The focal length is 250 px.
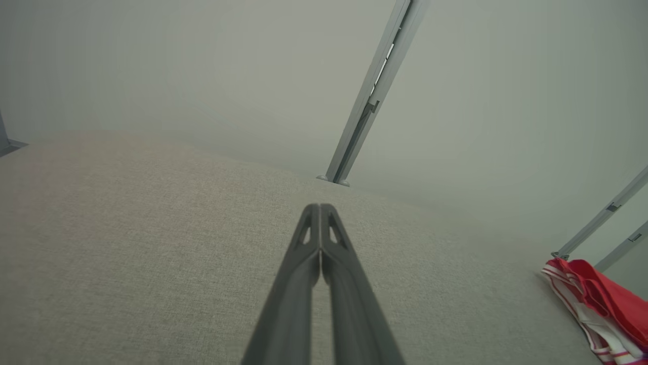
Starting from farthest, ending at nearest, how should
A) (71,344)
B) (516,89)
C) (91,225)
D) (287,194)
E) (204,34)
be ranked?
(516,89) > (204,34) > (287,194) > (91,225) > (71,344)

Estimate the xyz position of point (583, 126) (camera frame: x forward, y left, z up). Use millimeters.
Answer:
(733, -814, 206)

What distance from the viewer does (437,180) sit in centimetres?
83.8

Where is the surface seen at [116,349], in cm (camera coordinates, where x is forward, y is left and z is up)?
(16.2, 14.2, -10.8)

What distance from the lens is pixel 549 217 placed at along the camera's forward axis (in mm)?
922

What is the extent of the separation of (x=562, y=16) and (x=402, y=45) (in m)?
0.412

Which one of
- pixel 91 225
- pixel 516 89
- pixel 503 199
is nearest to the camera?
pixel 91 225

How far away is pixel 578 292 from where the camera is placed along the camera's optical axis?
1.218ft

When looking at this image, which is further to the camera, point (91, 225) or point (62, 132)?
point (62, 132)

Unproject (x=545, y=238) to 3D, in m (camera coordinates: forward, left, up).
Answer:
(0.977, -0.906, -0.186)

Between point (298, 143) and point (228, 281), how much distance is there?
1.863 ft

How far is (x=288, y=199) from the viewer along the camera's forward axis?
1.251ft

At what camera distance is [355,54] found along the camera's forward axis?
624 millimetres

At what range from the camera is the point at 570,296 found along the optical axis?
386 millimetres

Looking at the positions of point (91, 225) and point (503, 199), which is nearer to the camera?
point (91, 225)

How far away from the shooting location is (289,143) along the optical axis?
0.747 metres

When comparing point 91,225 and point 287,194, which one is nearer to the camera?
point 91,225

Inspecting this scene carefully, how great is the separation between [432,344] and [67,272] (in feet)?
1.097

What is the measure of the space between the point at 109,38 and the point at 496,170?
1174 millimetres

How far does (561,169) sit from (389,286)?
91.7 centimetres

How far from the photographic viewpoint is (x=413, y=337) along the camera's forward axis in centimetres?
24.7

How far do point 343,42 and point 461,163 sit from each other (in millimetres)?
526

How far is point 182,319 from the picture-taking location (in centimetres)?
19.1
